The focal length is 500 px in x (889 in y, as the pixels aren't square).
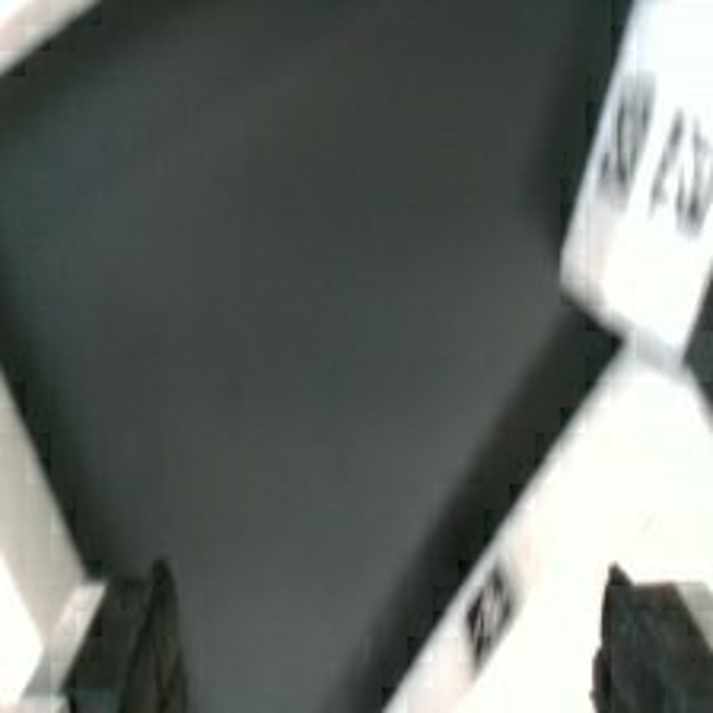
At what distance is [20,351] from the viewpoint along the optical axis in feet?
0.59

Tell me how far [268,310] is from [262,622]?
0.07 meters

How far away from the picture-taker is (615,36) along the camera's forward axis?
172 millimetres

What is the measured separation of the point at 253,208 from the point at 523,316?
0.10 metres

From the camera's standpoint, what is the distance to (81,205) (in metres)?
0.17

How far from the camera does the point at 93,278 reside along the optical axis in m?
0.18

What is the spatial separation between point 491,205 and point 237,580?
12.8 centimetres

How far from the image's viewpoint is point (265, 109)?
0.17 m

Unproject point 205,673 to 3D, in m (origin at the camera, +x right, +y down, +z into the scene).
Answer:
(-0.064, 0.074, 0.207)

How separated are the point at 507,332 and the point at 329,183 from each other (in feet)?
0.24

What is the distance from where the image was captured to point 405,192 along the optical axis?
17.8cm

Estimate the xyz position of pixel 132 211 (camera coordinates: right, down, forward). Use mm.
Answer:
(-79, -27, 174)

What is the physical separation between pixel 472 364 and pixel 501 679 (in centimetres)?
8.2

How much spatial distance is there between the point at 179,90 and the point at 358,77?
6.0 cm

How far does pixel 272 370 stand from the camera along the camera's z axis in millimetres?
187

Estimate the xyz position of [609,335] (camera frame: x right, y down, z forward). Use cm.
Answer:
(9.4, -0.3, 19.2)

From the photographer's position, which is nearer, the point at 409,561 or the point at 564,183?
the point at 564,183

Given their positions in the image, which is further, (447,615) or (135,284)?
(447,615)

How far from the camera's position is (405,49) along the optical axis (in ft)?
0.56

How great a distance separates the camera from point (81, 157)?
17.0 centimetres

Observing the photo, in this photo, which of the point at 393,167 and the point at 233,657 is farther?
the point at 233,657
